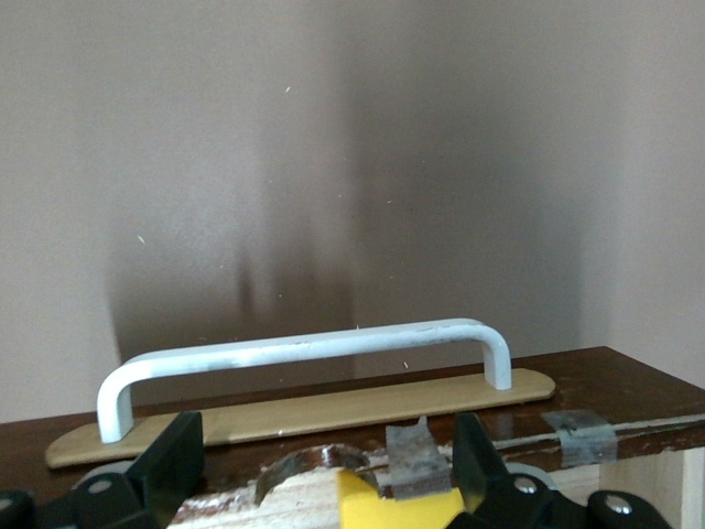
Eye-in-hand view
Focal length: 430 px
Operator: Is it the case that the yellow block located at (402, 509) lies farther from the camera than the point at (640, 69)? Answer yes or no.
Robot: no
